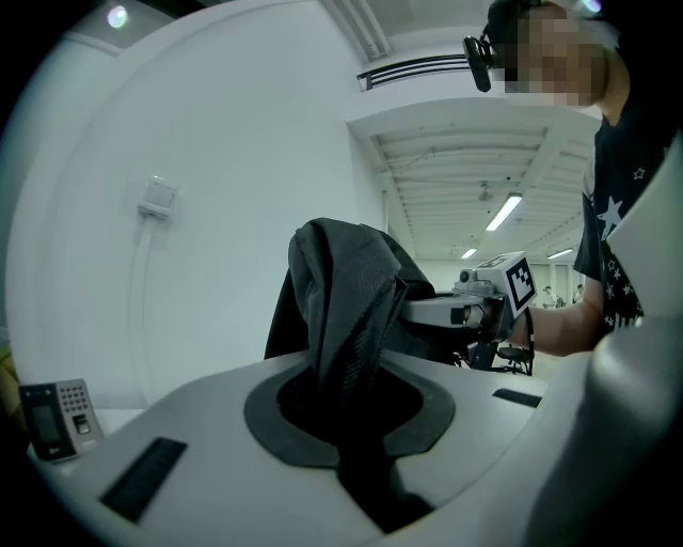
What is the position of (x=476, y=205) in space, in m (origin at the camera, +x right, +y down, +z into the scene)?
(2.329, -1.170, 2.223)

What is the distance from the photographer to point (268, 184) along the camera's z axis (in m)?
0.557

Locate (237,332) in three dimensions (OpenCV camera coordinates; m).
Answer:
(-0.355, 0.203, 0.465)

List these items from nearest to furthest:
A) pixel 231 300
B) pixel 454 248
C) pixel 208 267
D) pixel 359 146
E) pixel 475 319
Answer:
pixel 475 319
pixel 208 267
pixel 231 300
pixel 359 146
pixel 454 248

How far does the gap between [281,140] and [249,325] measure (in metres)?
0.784

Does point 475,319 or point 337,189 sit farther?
point 337,189

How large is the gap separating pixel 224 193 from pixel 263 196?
15.2 centimetres

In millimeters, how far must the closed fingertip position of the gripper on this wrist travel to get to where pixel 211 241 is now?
511

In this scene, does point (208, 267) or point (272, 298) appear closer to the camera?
point (208, 267)

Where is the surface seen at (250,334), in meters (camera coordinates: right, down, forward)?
(-0.332, 0.224, 0.508)

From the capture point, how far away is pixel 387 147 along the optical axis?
1524 millimetres

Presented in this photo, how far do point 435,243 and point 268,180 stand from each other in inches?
192.71

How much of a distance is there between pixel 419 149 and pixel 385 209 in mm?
861

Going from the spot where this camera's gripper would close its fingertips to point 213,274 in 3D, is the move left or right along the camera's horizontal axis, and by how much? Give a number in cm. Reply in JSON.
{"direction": "left", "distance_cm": 39.4}

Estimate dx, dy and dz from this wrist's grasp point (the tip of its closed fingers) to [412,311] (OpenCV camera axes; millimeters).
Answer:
(76, -6, 74)

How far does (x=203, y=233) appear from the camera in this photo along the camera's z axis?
372mm

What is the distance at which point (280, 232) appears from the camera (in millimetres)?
628

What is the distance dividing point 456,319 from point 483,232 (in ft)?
14.041

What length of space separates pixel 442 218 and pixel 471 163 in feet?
5.187

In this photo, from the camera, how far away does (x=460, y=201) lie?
2.236 metres

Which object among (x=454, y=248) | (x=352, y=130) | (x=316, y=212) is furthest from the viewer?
(x=454, y=248)

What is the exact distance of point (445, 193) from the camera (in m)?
2.161

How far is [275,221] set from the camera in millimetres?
606

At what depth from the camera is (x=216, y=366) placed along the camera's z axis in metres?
0.385

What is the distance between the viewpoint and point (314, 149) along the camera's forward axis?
77.4cm

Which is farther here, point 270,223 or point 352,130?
point 352,130

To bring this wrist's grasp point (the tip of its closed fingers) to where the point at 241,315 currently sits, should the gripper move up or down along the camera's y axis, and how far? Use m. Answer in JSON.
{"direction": "down", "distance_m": 0.094}
